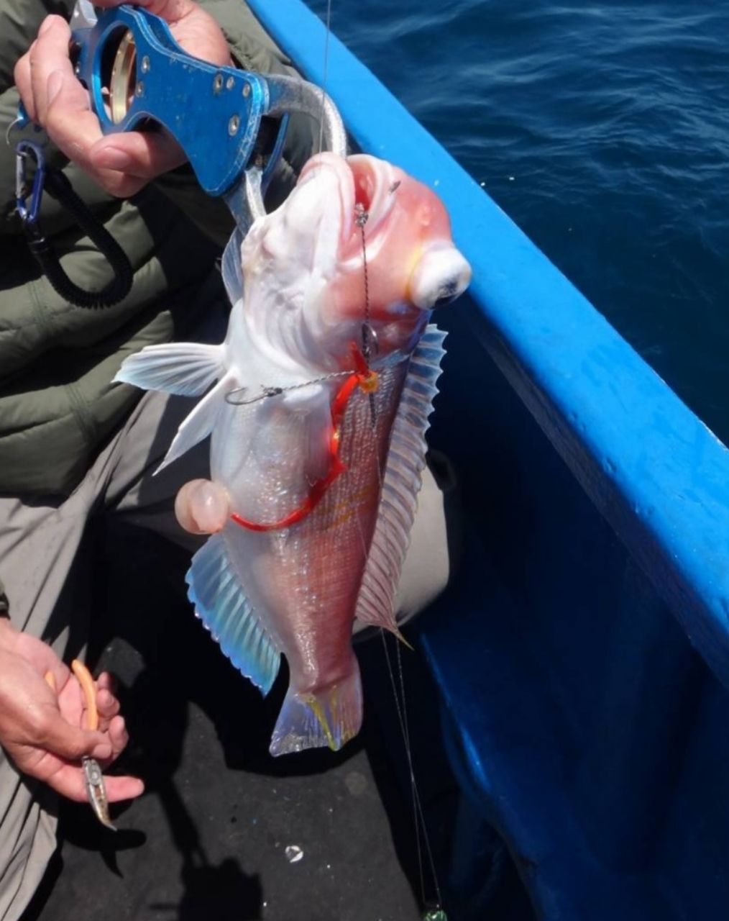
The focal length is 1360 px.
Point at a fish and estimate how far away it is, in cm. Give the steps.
Pixel: (313, 429)
Endpoints: (272, 752), (350, 157)
Size in the image = sqrt((350 - 272)**2 + (752 - 157)**2) = 600 px
True size ~ 37.0 cm
Distance = focal length * true size / size in the image = 1360 * 37.0 / 600 = 83.9 cm
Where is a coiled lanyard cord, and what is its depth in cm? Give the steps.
Pixel: (80, 219)
Endpoints: (16, 148), (111, 305)
Size in the image = sqrt((111 - 16)**2 + (305 - 148)**2) = 184 px
True size ~ 12.2 cm
Distance = focal length * true size / size in the image = 1360 * 12.2 / 184 = 90.2 cm
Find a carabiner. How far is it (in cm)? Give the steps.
Pixel: (23, 181)
Endpoints: (28, 227), (29, 141)
Size in the image = sqrt((29 - 28)**2 + (227 - 141)**2) = 86 px
True size ~ 5.6 cm
Distance = focal length * true size / size in the image = 1360 * 5.6 / 86 = 88.6 cm
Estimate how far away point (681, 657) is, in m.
0.873
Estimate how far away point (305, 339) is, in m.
0.792
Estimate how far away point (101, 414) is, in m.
1.070
